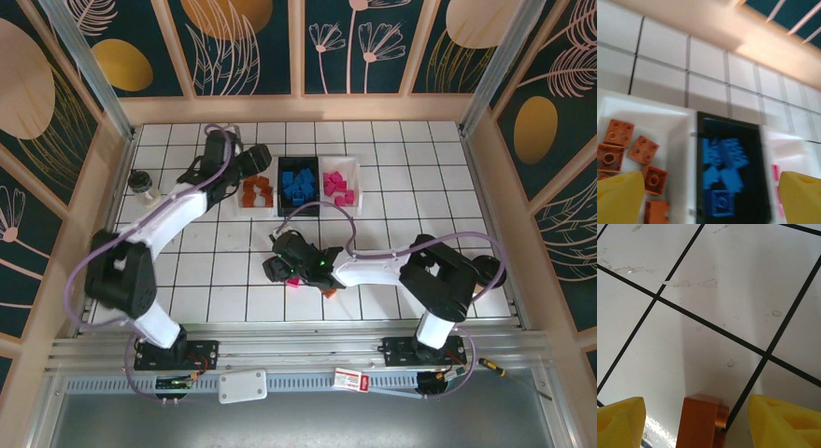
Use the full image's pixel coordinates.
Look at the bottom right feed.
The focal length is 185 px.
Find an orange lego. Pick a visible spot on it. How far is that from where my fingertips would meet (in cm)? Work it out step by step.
Where the fingertips would meet: pixel (695, 405), depth ≈ 9.3 cm
Orange lego: pixel (701, 422), depth ≈ 9.9 cm
Forward = object depth − fingertip depth = 9.9 − 9.3 = 0.6 cm
Right of the fingertips ≈ 0.3 cm
Down from the fingertips ≈ 1.1 cm
Straight-line distance = √(forward² + right² + down²) = √(0.6² + 0.3² + 1.1²) = 1.3 cm
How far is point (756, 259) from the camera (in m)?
0.144
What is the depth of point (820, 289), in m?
0.128
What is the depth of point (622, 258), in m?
0.177
